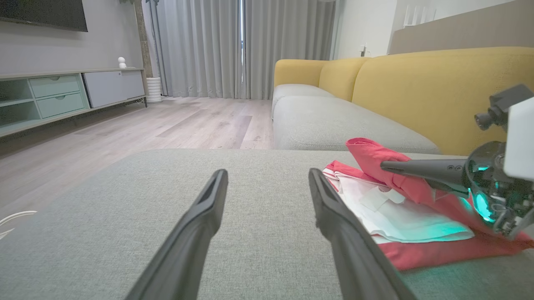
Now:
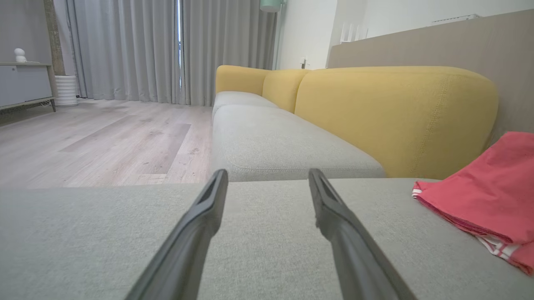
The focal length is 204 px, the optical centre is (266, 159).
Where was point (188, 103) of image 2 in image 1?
[249, 97]
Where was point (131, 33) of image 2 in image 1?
[202, 37]
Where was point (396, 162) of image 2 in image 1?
[454, 144]
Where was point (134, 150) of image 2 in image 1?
[209, 136]
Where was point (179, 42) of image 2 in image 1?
[242, 41]
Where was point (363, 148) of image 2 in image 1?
[421, 132]
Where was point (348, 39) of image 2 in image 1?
[413, 22]
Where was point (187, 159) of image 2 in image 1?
[252, 144]
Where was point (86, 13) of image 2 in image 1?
[167, 23]
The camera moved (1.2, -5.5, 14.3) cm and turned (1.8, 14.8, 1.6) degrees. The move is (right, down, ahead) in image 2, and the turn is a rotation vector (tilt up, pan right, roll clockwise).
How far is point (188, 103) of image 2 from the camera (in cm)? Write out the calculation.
In image 1: (249, 97)
Lens distortion: small
With the camera's turn undone = (249, 97) rotated by (-1.8, -14.8, -1.6) degrees = (192, 102)
Disparity in x = 192 - 188 = 4 px, too small to triangulate
Depth ≈ 336.3 cm
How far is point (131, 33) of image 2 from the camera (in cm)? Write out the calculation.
In image 1: (202, 37)
Lens distortion: small
With the camera's turn undone = (202, 37) rotated by (-1.8, -14.8, -1.6) degrees = (136, 33)
Disparity in x = 136 - 131 = 5 px, too small to triangulate
Depth ≈ 284.7 cm
